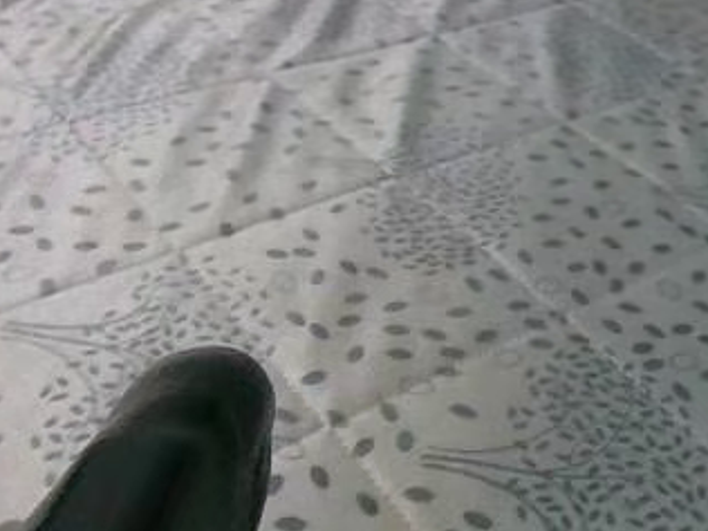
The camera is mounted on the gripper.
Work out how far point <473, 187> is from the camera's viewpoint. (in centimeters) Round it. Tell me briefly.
The camera is separated from point <473, 187> by 39 centimeters.
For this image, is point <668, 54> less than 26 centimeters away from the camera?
No
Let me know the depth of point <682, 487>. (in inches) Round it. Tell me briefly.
The distance from the camera to point <682, 487> is 11 inches.
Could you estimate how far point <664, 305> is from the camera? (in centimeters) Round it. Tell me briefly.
Along the camera's viewing axis, point <664, 305> is 33 centimeters out.
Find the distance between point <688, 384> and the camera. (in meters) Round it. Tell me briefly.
Along the camera's viewing axis, point <688, 384> is 0.30 meters out.
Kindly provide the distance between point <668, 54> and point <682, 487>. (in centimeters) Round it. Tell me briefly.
A string stretched from point <668, 54> to point <682, 487> would measure 30 centimeters.
